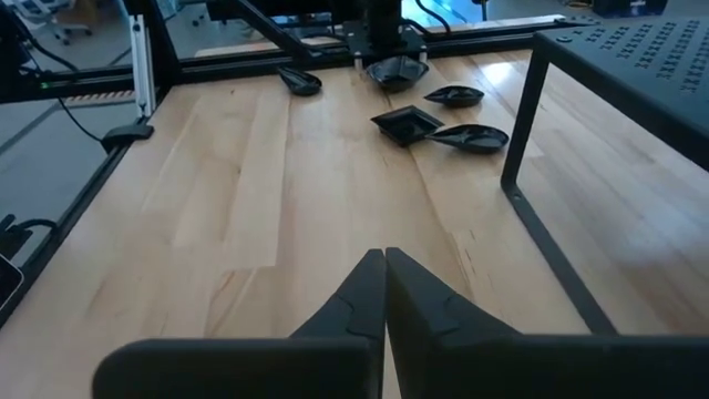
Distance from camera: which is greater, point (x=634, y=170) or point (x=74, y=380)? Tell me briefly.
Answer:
Comparing point (x=634, y=170) with point (x=74, y=380), the object at greater depth is point (x=634, y=170).
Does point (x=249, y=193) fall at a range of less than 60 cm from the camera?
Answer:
yes
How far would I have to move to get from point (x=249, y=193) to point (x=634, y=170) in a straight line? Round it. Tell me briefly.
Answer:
Between point (x=249, y=193) and point (x=634, y=170), the distance is 37 cm.
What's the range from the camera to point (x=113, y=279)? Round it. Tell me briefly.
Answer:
In camera coordinates, point (x=113, y=279) has a depth of 28 cm.
